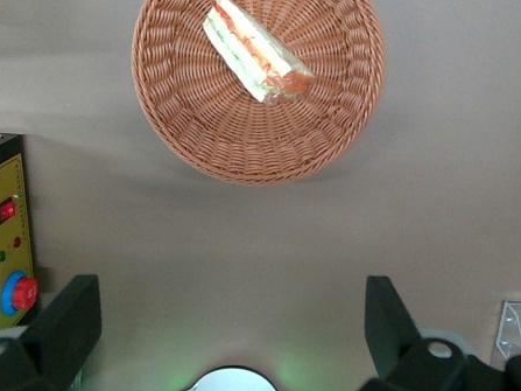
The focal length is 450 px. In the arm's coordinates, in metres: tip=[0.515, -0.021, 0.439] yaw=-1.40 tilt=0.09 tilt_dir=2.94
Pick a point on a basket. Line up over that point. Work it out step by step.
Basket: pixel (255, 138)
Where the gripper would land: (268, 97)
Error right in the image ≈ -0.018 m
Error up in the image ≈ -0.054 m
Image right, in the arm's axes = (cos(yaw), sin(yaw)) = (cos(-1.40), sin(-1.40)) = (0.170, -0.985)
Image up, in the arm's axes = (-sin(yaw), cos(yaw)) = (0.985, 0.170)
Move = error right * image right + error up * image up = -0.018 * (0.170, -0.985) + (-0.054) * (0.985, 0.170) = (-0.056, 0.009) m
New position = tip + move = (0.515, -0.021) + (-0.056, 0.009) = (0.459, -0.012) m
Distance to move = sqrt((-0.056)^2 + 0.009^2) = 0.057 m
Lined up to begin with (within 0.02 m)? 0.057 >= 0.02, so no
